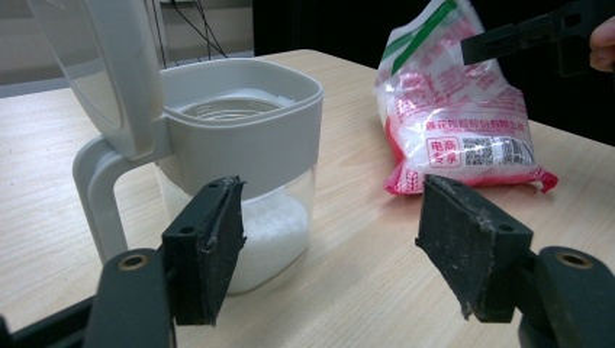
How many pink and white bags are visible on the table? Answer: One bag.
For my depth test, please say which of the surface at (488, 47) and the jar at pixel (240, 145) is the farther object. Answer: The surface at (488, 47).
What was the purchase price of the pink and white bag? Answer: The photo cannot show that.
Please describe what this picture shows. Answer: Two black gripper jaws are in the foreground before a light wooden table holding an open container with a grey rim and handle, partly filled with white granules, and a pink and white bag, while a hand is partly visible at the right edge.
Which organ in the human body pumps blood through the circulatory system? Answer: The heart pumps blood through the circulatory system.
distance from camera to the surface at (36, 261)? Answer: About 7.1 in.
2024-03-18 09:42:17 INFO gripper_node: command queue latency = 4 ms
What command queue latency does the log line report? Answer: The log line reports a command queue latency of 4 ms.
